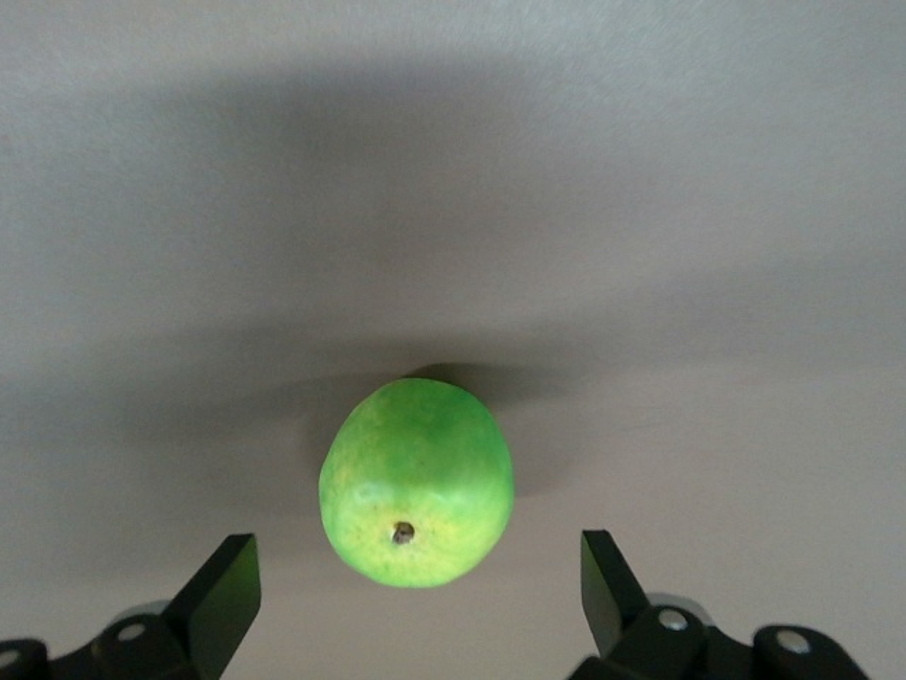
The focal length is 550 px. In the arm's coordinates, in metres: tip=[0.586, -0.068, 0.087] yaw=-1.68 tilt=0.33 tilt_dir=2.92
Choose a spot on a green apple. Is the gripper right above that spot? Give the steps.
Green apple: pixel (416, 473)
Spot straight below the gripper: (429, 454)
Gap right in the picture: about -0.005 m
Gap up in the picture: about -0.005 m
Picture right, in the arm's axes = (cos(yaw), sin(yaw)) = (cos(-1.68), sin(-1.68)) = (-0.109, -0.994)
Picture up, in the arm's axes = (-sin(yaw), cos(yaw)) = (0.994, -0.109)
Move = gap right * picture right + gap up * picture up = -0.005 * (-0.109, -0.994) + (-0.005) * (0.994, -0.109) = (-0.004, 0.006) m
New position = tip + move = (0.586, -0.068) + (-0.004, 0.006) = (0.582, -0.062) m
Distance to move = sqrt((-0.004)^2 + 0.006^2) = 0.007 m
Lined up (within 0.02 m)? 0.007 < 0.02, so yes
